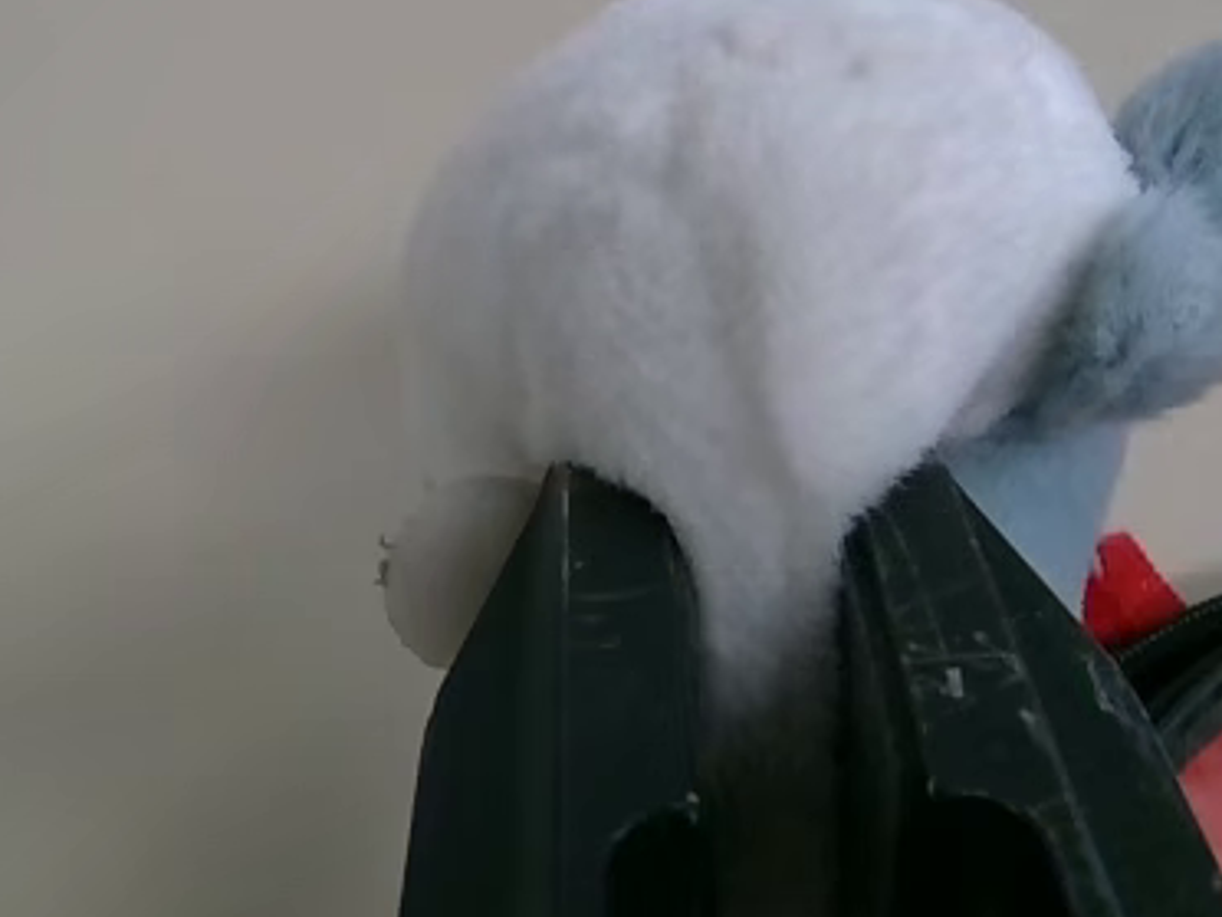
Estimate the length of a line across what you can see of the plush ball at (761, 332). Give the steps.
Real size ≈ 5.5 cm
Edges: (406, 276), (1187, 401)
Size in pixels = √((1187 - 406)² + (401 - 276)²) = 791 px
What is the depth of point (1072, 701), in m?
0.064
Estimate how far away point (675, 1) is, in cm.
9.1
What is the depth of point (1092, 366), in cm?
8.2
